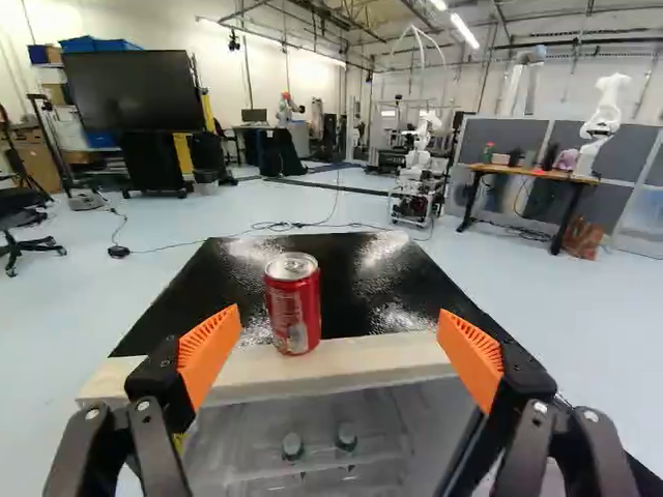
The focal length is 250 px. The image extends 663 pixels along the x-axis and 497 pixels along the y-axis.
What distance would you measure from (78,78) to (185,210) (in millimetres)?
1953

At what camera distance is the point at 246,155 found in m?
7.07

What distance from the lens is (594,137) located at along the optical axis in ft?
6.05

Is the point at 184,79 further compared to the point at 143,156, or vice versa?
the point at 143,156

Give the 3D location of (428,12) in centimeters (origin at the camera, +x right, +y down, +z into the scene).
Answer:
(215.1, -614.7, 594.6)

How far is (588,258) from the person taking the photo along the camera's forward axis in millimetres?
2296

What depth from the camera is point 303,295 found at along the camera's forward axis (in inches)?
9.96

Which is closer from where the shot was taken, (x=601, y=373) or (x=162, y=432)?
(x=162, y=432)

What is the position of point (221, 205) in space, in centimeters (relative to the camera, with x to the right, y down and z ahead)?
(-170.1, -78.8, 350.2)

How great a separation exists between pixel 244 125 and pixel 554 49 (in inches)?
314.14

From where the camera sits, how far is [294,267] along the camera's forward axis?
0.848ft

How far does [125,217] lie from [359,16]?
7492mm

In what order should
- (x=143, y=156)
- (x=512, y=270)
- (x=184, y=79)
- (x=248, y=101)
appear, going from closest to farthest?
1. (x=512, y=270)
2. (x=184, y=79)
3. (x=143, y=156)
4. (x=248, y=101)

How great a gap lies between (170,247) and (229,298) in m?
2.37

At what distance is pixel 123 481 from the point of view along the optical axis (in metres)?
0.76

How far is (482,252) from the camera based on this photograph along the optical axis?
2403mm

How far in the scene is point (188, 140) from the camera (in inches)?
167.08
